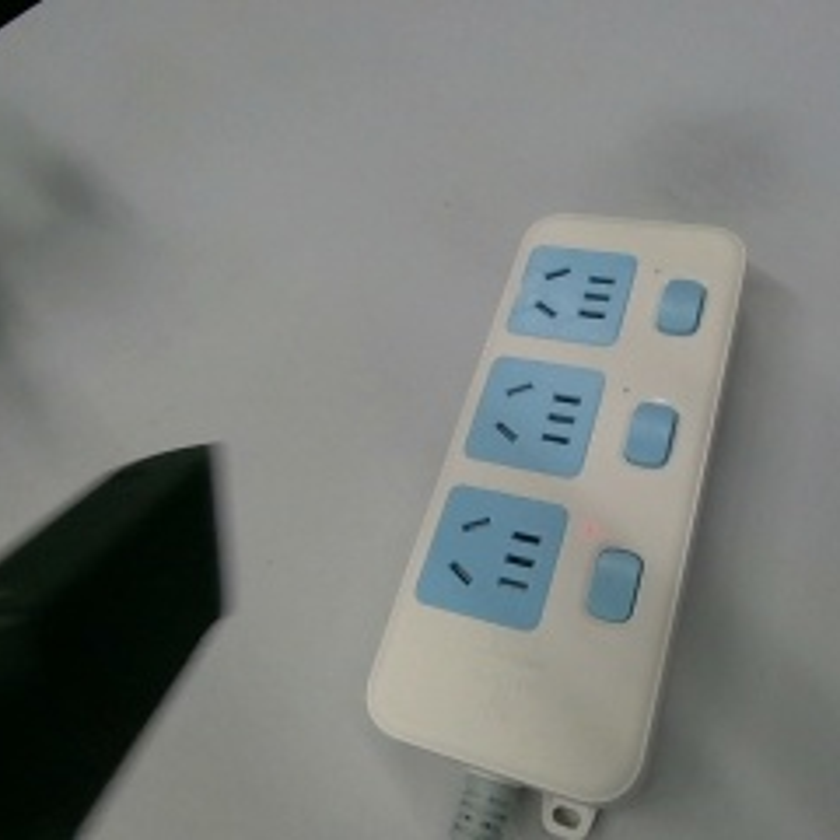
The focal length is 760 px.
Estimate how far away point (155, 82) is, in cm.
39.6
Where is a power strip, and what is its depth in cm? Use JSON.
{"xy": [519, 666], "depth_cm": 18.6}
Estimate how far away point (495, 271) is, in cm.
28.1
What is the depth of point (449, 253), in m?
0.291
